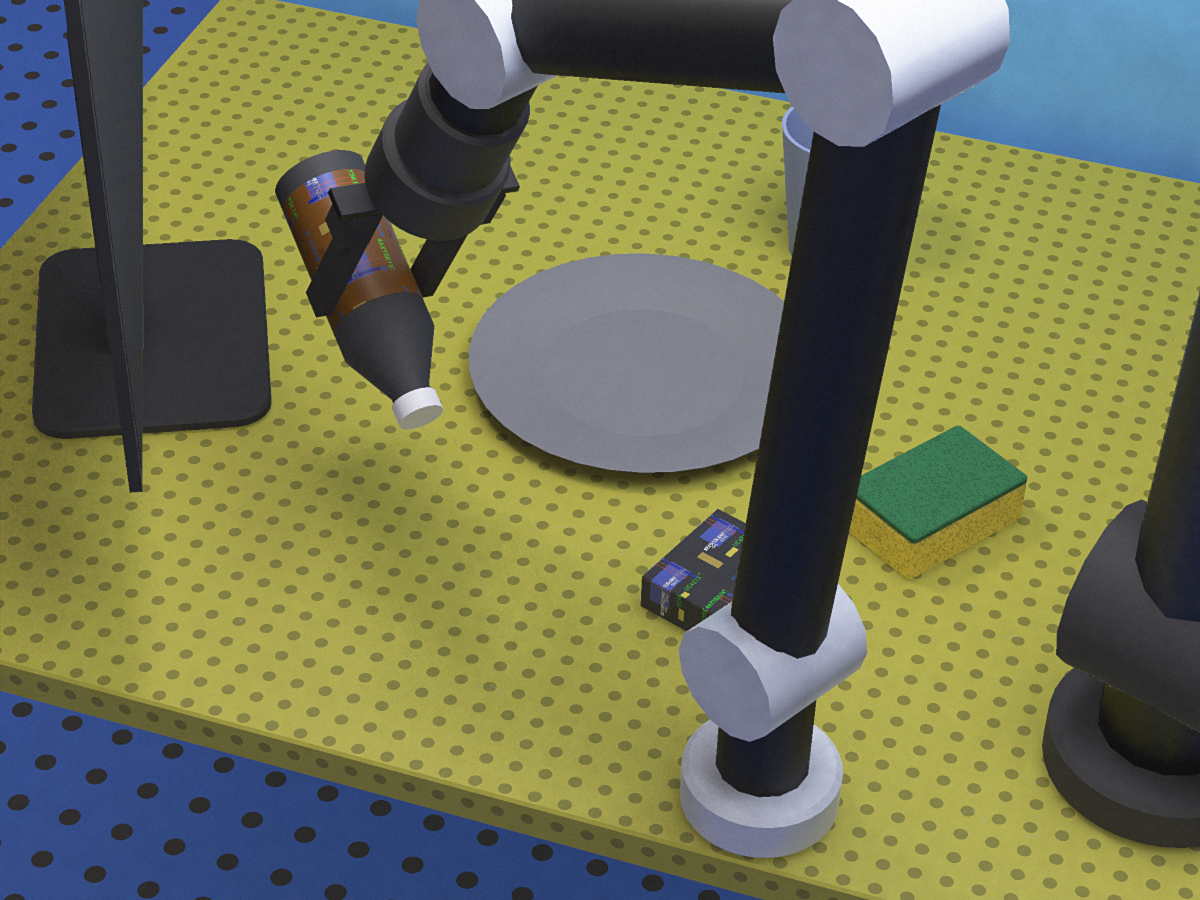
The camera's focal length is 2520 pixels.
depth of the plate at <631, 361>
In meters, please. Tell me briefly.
It's roughly 1.87m from the lens.
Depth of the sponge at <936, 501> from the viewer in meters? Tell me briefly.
The depth is 1.70m.
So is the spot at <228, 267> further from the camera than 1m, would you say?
Yes.
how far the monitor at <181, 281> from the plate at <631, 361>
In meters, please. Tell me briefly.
Estimated: 0.35m.
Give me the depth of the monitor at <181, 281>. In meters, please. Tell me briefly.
The monitor at <181, 281> sits about 1.92m away.
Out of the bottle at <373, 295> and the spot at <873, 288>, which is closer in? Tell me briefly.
The spot at <873, 288> is closer.
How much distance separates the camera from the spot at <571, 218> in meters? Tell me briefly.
Roughly 2.01m from the viewpoint.
